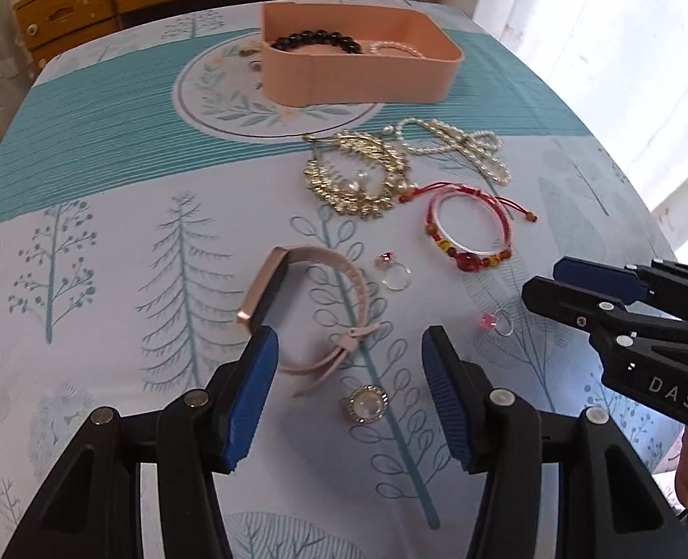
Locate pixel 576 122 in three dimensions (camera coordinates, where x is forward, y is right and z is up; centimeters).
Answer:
(29.3, 27.3, 17.5)

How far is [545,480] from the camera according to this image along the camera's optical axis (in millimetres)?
141

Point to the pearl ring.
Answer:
(364, 403)

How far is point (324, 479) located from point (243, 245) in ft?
0.424

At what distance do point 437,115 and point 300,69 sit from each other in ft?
0.399

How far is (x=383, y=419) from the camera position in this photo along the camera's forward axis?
153mm

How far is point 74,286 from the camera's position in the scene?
0.158 metres

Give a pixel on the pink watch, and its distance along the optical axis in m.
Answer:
[300, 305], 0.172 m

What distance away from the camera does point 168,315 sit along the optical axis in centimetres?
16.1

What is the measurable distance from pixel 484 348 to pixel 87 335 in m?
0.221

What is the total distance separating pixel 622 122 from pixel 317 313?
50.3 centimetres

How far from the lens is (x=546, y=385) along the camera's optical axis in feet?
0.541

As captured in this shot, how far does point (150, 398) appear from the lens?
0.466 feet

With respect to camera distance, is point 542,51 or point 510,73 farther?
point 542,51

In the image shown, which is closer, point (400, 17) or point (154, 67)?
point (154, 67)

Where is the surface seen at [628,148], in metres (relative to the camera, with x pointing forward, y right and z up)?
(0.332, 0.414, 0.175)

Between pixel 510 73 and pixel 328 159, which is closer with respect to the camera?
pixel 328 159

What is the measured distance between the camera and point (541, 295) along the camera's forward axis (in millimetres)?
145

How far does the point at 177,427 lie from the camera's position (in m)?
0.068
